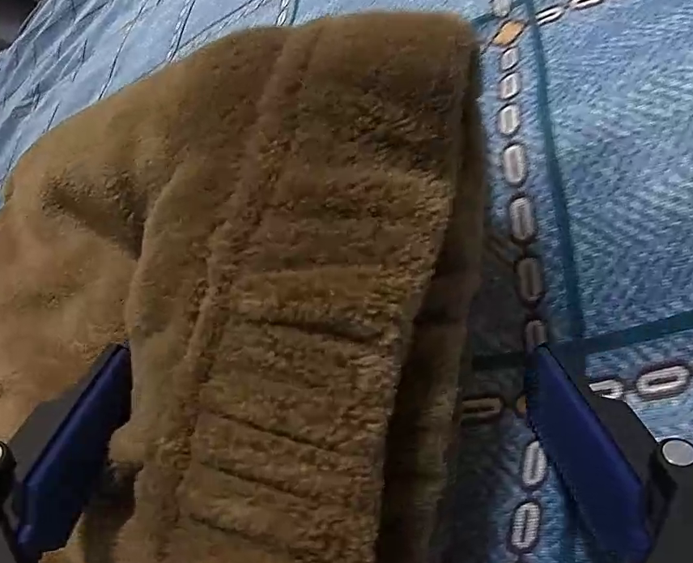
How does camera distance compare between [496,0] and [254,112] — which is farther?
[496,0]

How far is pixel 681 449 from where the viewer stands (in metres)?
0.071

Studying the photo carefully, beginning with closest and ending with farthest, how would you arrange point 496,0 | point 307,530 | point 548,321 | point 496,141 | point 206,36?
point 307,530 < point 548,321 < point 496,141 < point 496,0 < point 206,36

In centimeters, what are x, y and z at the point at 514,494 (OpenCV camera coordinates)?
(4.1, 5.4, 11.2)

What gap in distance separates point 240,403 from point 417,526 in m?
0.041

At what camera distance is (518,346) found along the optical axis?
0.407 ft

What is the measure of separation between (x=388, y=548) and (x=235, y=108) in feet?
0.303

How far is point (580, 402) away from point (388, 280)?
0.157 ft

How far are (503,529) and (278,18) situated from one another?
277 mm

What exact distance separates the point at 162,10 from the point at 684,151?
447 mm

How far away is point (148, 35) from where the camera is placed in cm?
39.6

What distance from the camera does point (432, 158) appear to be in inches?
3.55

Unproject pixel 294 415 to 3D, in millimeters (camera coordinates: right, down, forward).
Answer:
(-9, 23, 82)

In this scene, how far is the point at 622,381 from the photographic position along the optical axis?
10.4 centimetres

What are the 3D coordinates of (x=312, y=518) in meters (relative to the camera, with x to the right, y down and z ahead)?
(-0.005, 0.040, 0.077)

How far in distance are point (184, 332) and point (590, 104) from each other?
0.127 metres

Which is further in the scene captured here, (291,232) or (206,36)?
(206,36)

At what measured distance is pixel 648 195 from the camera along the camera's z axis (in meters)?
0.111

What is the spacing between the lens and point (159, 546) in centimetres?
7.8

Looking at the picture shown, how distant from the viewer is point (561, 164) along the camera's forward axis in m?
0.131

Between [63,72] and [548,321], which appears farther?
[63,72]

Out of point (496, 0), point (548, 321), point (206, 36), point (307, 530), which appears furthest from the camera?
point (206, 36)

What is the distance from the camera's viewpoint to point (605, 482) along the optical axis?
0.257 ft
